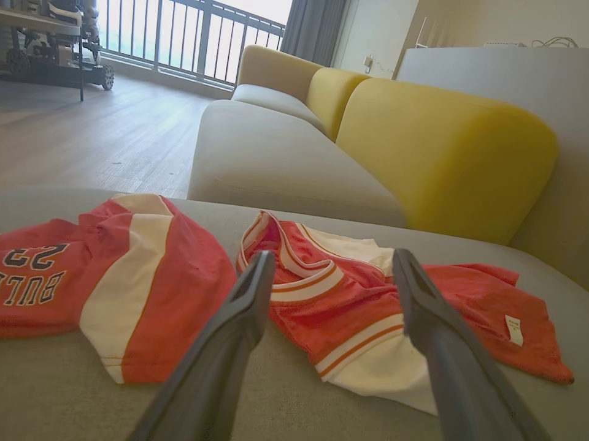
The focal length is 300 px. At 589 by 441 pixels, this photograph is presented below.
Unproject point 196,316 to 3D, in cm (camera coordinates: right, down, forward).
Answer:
(-7.9, 7.8, 24.9)

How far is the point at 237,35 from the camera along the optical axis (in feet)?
11.477

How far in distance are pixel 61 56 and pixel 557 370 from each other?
124.13 inches

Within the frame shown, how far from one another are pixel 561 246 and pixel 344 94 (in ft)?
4.571

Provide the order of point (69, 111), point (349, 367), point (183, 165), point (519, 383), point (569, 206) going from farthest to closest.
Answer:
point (69, 111), point (183, 165), point (569, 206), point (519, 383), point (349, 367)

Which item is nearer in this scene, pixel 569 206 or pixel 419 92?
pixel 569 206

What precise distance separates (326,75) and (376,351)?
7.529 ft

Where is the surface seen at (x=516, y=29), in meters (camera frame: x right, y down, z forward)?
(1.028, -0.896, 1.279)

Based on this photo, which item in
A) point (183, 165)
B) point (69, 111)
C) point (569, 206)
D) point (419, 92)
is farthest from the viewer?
point (69, 111)

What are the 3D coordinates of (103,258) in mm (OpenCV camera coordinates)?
(-154, 31, 259)

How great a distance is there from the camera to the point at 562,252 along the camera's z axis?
0.695m

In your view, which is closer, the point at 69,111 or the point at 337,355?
the point at 337,355

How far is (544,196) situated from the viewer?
2.500ft

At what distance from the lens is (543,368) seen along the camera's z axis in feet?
0.946

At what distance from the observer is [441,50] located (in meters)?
1.404

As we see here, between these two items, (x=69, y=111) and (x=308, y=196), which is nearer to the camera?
(x=308, y=196)

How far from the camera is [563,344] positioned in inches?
13.68

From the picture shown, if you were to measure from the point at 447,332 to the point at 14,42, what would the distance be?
3312mm

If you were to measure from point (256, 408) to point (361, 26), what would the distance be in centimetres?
307.2

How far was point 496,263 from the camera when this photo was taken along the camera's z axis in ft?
1.735

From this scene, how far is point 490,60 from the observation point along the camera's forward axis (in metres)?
1.074

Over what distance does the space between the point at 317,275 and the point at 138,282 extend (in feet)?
0.489

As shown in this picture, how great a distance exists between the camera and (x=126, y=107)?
229.5 centimetres
